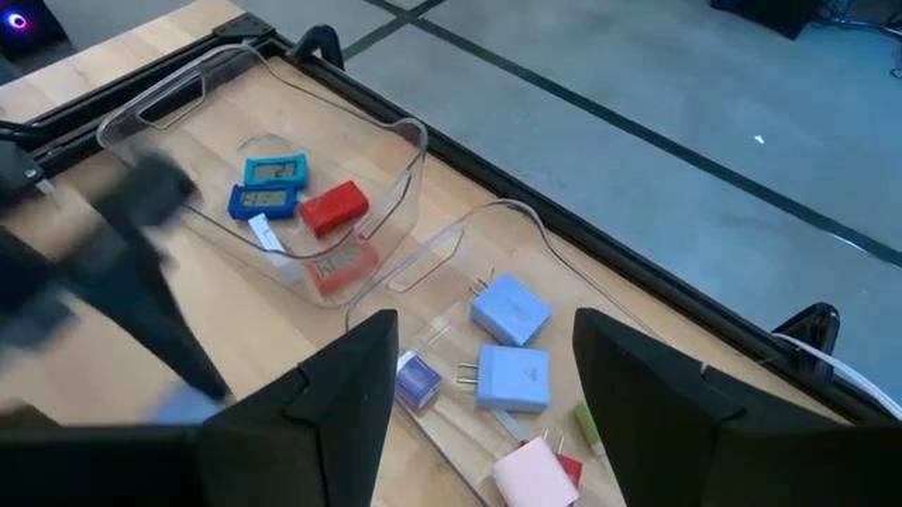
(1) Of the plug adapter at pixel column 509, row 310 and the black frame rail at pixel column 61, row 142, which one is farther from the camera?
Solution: the black frame rail
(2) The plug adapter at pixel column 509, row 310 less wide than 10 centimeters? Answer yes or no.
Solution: yes
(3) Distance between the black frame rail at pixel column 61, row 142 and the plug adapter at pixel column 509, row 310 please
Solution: around 51.9 centimeters
